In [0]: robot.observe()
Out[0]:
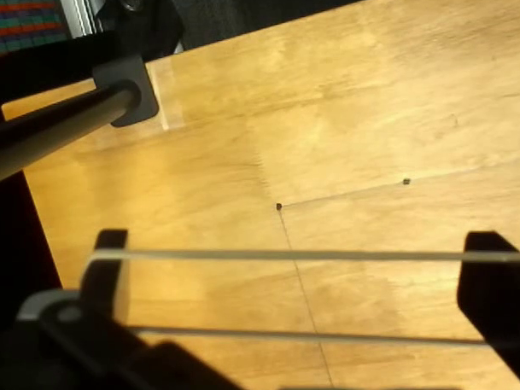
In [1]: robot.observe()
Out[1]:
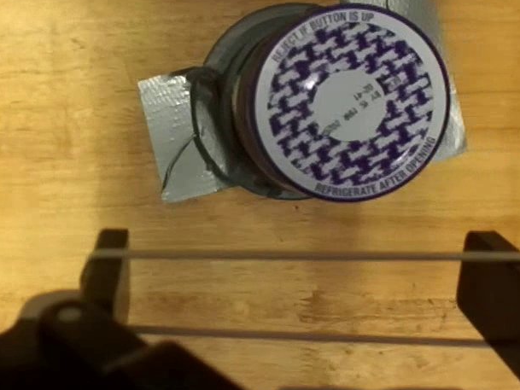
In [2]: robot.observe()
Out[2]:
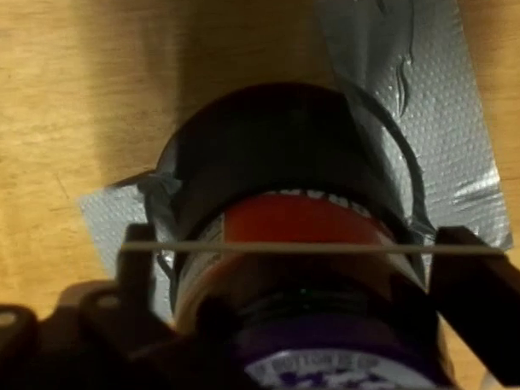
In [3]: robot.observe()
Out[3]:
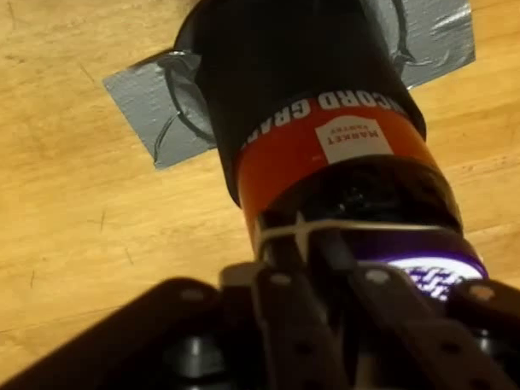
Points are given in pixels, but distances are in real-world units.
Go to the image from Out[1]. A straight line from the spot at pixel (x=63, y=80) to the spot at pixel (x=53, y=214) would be 2.9in long.
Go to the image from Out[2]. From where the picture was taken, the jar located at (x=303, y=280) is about 5.8in away.
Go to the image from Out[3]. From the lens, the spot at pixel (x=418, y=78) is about 12.8in away.
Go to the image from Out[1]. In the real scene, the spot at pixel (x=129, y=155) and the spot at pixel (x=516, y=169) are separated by 8.3in, point to point.
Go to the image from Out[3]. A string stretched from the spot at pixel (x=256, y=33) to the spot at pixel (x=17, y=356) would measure 12.6in.
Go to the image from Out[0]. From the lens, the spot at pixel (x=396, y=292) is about 21.1in away.
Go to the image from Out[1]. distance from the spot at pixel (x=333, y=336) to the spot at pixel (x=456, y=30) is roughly 7.1in
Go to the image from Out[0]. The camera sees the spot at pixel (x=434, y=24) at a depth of 18.8in.
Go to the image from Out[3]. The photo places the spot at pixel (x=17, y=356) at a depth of 17.5in.
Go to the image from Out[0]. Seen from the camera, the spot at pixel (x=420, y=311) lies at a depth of 21.2in.
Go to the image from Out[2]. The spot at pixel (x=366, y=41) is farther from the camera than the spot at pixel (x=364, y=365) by 4.4in.
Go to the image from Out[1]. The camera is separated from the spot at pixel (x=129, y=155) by 13.4in.
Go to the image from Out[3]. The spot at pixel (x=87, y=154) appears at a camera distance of 12.3in.
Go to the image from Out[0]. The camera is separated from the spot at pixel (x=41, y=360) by 4.2in.
